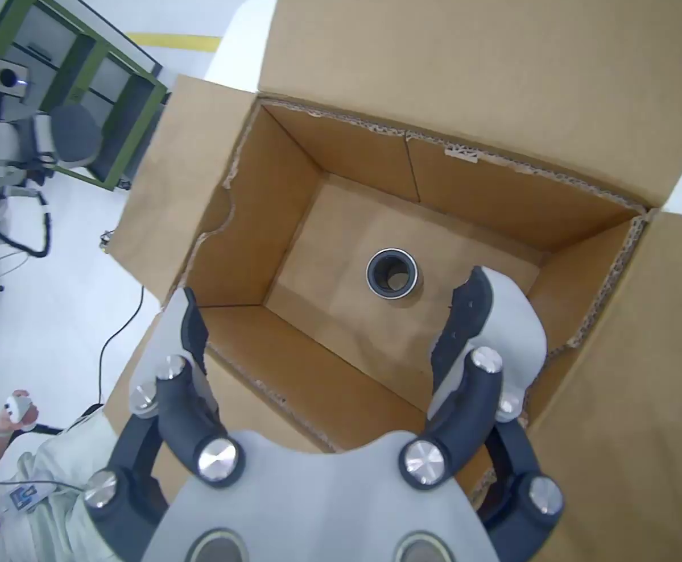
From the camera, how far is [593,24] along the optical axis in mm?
124

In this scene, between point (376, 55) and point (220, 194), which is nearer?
point (376, 55)

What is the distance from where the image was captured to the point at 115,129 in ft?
4.574

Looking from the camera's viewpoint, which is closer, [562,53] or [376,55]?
[562,53]

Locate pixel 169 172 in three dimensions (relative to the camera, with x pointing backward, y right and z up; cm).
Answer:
(-27.3, -18.3, 11.4)

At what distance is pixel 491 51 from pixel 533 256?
0.680 ft

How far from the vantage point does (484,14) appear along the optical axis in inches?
5.76

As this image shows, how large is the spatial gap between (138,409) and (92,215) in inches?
89.23

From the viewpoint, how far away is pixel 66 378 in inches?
59.94

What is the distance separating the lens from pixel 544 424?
0.145 metres

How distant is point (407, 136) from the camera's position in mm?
188

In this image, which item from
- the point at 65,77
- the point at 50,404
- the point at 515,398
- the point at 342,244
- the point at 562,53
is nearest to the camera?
the point at 515,398

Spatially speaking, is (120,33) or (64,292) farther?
(64,292)

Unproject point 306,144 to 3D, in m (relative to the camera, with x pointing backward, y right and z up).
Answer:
(-0.304, -0.041, 0.155)

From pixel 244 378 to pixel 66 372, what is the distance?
7.040 ft

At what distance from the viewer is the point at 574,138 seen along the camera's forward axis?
141mm

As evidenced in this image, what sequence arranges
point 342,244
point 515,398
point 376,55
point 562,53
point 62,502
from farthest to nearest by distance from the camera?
point 62,502 → point 342,244 → point 376,55 → point 562,53 → point 515,398

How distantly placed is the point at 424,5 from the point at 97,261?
2.095 meters

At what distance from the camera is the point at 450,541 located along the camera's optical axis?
0.046 meters

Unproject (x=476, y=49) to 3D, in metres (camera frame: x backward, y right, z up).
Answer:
(-0.153, 0.081, 0.139)

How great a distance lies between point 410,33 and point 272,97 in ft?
0.419

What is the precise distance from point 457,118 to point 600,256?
12.4 centimetres

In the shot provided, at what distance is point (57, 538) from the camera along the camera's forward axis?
513 millimetres
